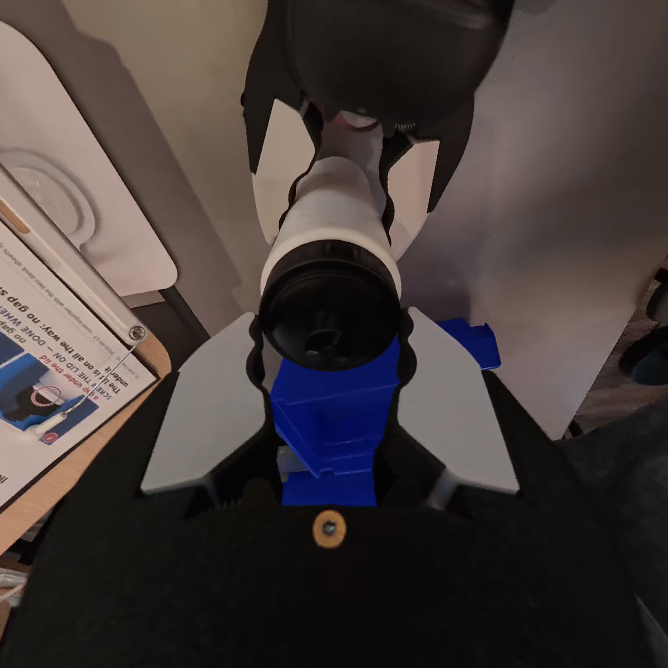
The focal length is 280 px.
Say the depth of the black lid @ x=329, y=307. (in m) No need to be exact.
approx. 0.11 metres
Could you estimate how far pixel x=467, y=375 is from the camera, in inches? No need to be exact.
approx. 3 inches
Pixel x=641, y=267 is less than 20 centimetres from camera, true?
no
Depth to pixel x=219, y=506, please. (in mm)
approx. 65 millimetres
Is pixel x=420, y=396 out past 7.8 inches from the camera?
no
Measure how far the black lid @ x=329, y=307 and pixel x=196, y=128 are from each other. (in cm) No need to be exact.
approx. 24 centimetres
